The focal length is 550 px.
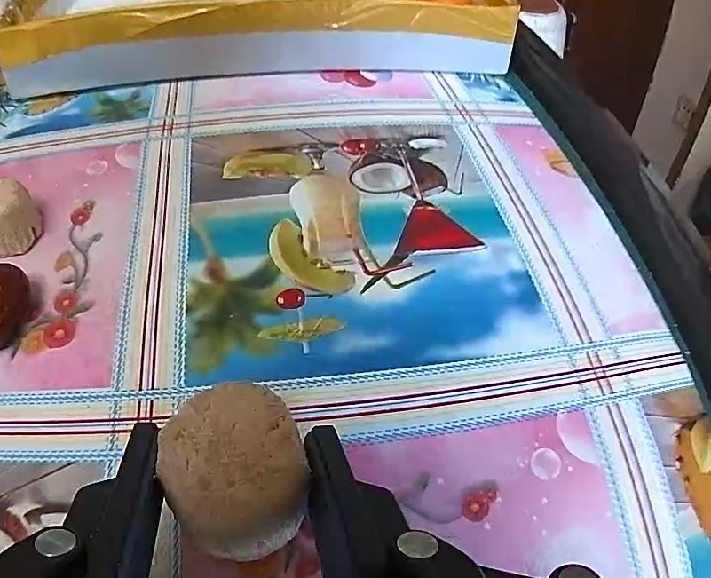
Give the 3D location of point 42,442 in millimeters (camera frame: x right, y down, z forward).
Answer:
(-90, 46, 136)

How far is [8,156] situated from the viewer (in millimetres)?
220

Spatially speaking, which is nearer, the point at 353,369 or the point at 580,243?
the point at 353,369

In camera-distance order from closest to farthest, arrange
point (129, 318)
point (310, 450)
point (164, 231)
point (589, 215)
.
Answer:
point (310, 450) → point (129, 318) → point (164, 231) → point (589, 215)

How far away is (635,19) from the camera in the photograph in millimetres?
1200

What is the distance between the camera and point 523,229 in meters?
0.211

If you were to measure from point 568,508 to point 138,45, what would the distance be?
271 mm

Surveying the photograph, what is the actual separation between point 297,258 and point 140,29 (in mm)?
150

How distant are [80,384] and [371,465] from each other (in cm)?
9.1

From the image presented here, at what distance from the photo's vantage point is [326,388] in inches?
6.27

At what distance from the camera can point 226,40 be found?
9.86 inches

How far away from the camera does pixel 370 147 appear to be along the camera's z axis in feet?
0.774

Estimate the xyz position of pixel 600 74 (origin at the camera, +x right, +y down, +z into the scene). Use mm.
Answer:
(703, -573, 1317)

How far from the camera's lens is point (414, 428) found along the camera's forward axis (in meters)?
0.153

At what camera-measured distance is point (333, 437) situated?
0.109m

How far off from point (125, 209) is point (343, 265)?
0.090 meters

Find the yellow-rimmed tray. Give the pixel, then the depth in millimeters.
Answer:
(256, 35), 251 millimeters

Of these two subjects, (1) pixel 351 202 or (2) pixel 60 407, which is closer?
(2) pixel 60 407
